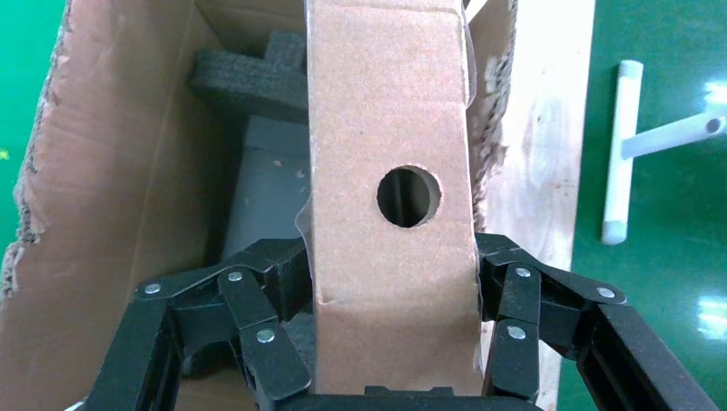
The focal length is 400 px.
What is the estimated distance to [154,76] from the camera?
37.6cm

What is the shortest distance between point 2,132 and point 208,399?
40.5 centimetres

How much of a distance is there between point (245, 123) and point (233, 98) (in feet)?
0.196

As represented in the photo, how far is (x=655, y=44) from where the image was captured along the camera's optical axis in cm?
109.3

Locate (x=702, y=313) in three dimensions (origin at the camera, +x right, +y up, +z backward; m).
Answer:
(0.987, -0.315, -1.133)

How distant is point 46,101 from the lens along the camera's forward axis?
0.899 feet

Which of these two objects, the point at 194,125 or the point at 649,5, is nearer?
the point at 194,125

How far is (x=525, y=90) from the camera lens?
1058mm

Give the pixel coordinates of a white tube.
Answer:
[619, 149]

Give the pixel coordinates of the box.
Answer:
[388,122]

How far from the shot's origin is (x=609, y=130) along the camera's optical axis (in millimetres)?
1103

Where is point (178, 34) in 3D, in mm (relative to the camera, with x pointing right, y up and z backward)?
(-186, 173, -398)

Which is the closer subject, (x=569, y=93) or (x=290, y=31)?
(x=290, y=31)

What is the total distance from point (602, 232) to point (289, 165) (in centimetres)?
99.0

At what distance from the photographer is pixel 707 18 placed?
109.8cm

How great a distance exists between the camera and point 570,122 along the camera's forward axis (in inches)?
42.28

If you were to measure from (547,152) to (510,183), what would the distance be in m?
0.136

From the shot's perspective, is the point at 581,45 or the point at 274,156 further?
the point at 581,45

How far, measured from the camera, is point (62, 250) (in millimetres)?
306
